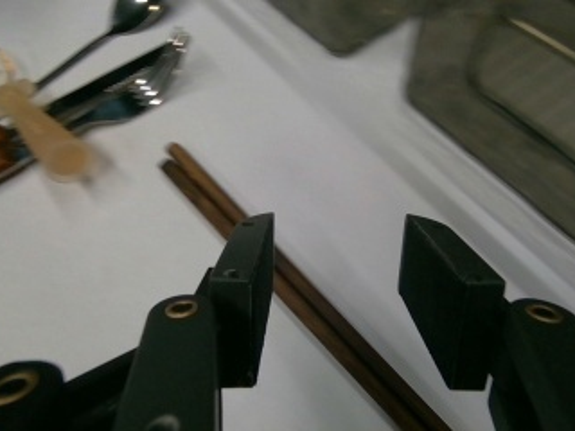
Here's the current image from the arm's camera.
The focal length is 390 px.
Question: Tell me by how much point (x=110, y=293) is farther from the camera than point (x=311, y=387).
Answer: That's about 1.0 inches.

Question: i need the depth for the chopsticks located at (x=283, y=293)
Answer: Roughly 5.9 inches.

Question: Need the closer of point (x=85, y=153) and point (x=451, y=281) to the camera.
Answer: That's point (x=451, y=281).

Question: Report the depth value at point (x=281, y=404).
Answer: I'd estimate 5.2 inches.

Question: please estimate depth for point (x=300, y=306)
Answer: Depth: 5.8 inches.

